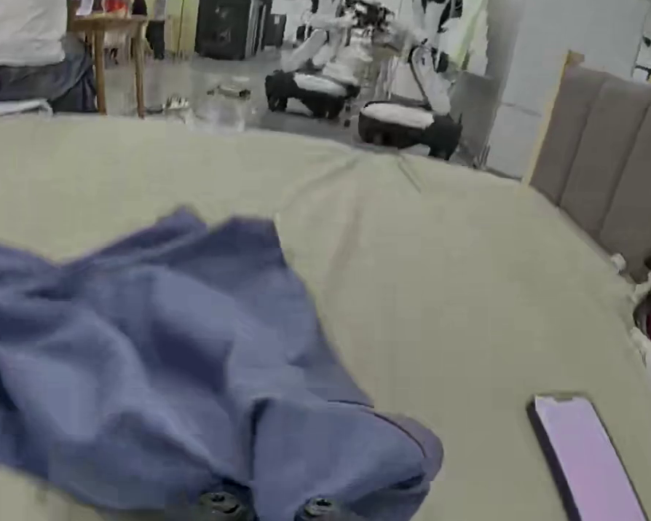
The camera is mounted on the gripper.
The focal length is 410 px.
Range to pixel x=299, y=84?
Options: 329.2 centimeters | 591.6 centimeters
329.2 centimeters
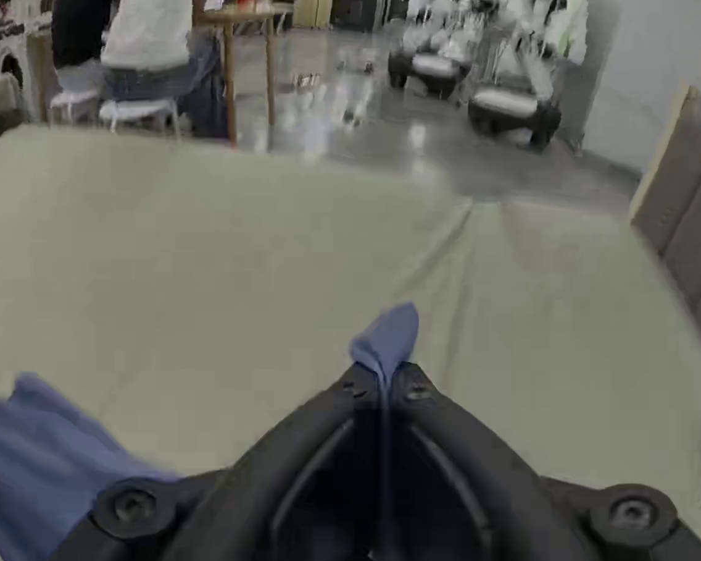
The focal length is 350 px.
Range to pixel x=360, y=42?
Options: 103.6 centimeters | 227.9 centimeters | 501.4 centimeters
501.4 centimeters
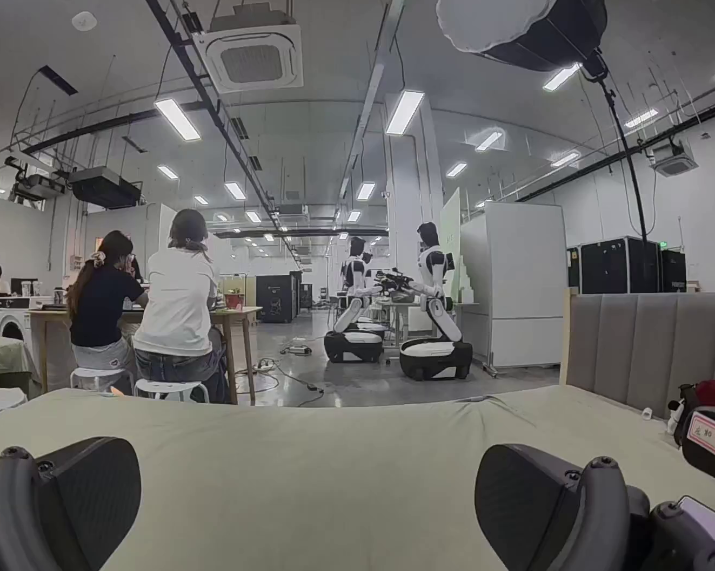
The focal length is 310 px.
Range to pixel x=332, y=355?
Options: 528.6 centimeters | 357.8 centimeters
357.8 centimeters
